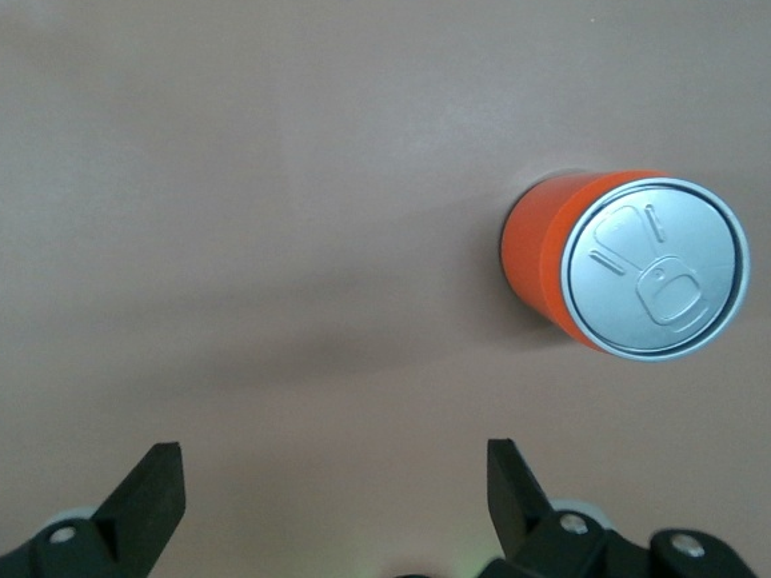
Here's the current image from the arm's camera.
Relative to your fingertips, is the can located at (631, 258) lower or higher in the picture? Higher.
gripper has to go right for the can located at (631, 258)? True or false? True.
